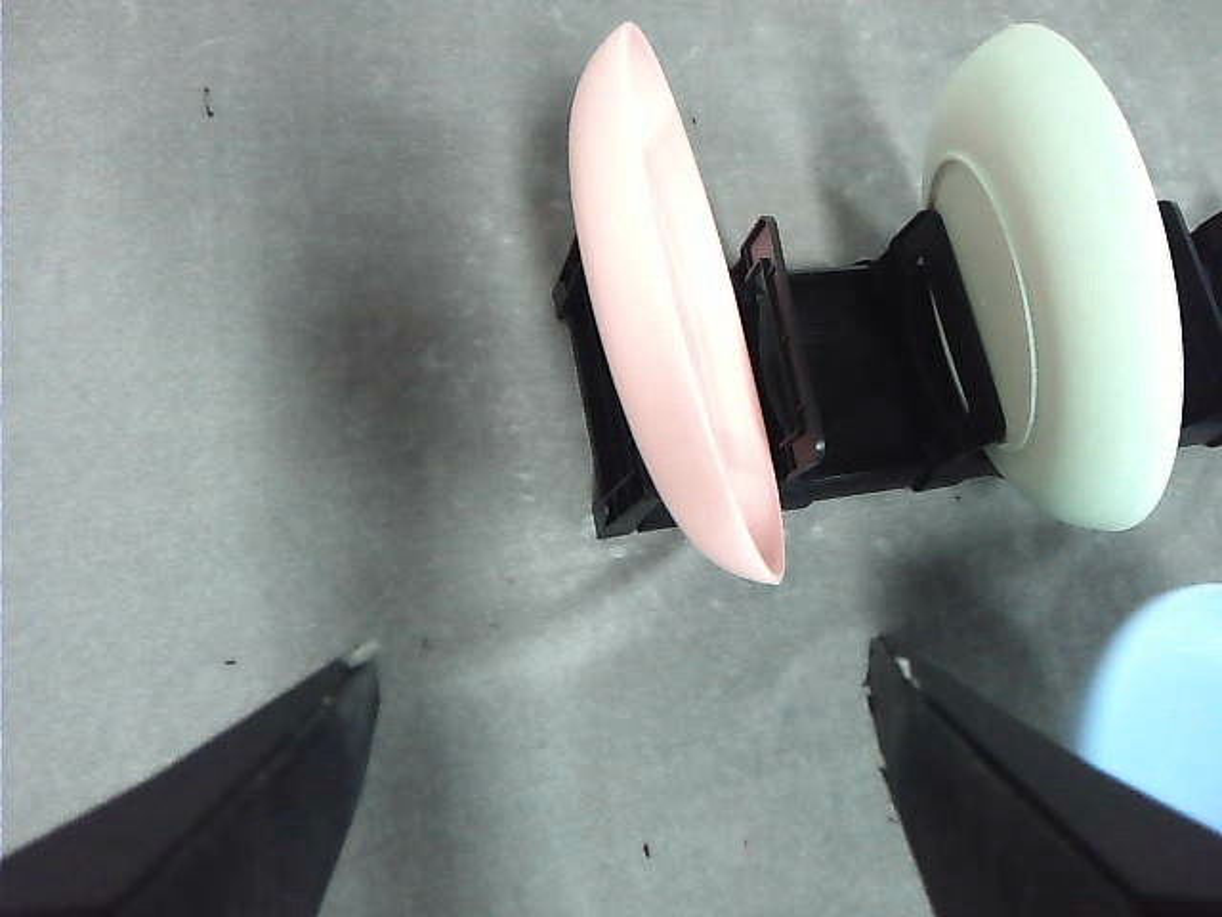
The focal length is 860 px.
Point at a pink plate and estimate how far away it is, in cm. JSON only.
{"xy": [652, 247], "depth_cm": 23.2}
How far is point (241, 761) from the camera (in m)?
0.090
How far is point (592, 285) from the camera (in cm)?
24.8
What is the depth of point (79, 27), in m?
0.393
